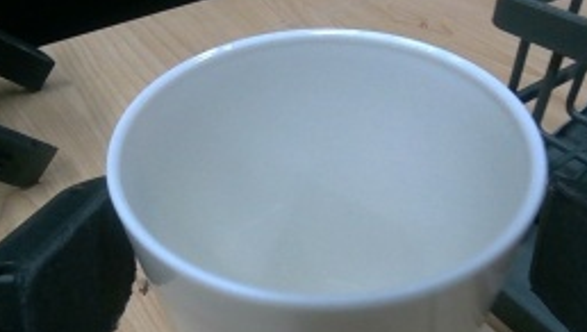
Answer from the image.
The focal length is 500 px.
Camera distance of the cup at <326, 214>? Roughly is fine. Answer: About 0.13 m from the camera.
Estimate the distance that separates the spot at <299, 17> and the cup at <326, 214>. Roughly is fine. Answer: I'd say 0.27 m.
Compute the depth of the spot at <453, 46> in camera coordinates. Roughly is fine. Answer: The spot at <453, 46> sits about 0.32 m away.
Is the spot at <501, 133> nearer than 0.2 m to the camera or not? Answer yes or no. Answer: Yes
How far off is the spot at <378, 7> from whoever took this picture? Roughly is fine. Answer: I'd estimate 0.37 m.
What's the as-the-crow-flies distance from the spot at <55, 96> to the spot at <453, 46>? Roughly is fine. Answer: Close to 0.25 m.
